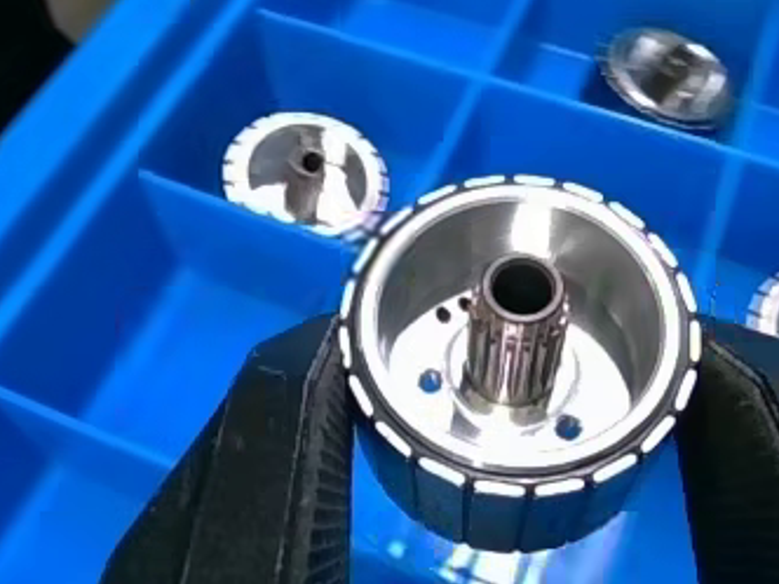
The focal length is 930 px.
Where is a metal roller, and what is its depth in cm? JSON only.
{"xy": [522, 355], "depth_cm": 8.6}
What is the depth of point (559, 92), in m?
0.232
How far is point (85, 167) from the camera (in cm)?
17.1
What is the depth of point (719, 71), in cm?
21.4
